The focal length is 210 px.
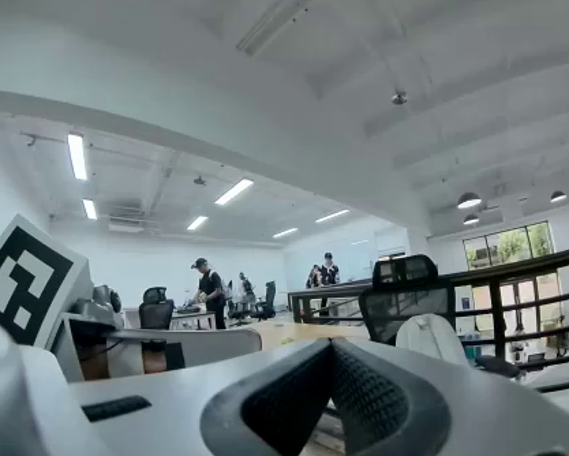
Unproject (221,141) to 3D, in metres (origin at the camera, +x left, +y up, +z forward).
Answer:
(0.545, 0.728, 1.697)

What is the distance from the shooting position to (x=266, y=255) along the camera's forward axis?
23.219 feet

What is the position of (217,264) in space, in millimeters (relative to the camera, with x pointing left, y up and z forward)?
(2118, -1112, 6444)

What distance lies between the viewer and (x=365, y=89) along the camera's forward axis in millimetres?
2634

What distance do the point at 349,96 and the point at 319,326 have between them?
10.518 feet

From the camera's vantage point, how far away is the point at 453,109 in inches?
102.93

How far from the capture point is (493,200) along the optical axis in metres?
4.240

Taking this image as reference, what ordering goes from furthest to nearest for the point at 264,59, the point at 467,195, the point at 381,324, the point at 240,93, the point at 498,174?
the point at 498,174, the point at 467,195, the point at 264,59, the point at 240,93, the point at 381,324

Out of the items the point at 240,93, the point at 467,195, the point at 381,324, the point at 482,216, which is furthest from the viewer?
the point at 482,216

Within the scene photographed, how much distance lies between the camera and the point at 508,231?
3.856 meters

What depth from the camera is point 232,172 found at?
4654mm

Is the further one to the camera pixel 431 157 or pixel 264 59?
pixel 431 157

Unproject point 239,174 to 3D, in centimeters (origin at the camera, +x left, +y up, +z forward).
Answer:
(104.6, 123.0, 472.3)

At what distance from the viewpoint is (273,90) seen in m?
2.209

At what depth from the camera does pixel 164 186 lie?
15.602 ft

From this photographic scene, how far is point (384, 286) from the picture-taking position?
38.69 inches

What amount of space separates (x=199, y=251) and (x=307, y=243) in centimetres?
339.3

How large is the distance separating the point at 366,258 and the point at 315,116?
413.0 cm

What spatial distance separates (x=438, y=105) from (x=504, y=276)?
133.17 inches

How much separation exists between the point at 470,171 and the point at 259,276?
6.807 m

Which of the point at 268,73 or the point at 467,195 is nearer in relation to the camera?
the point at 268,73

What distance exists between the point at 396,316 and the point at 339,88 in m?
2.862

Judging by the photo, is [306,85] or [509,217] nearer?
[306,85]
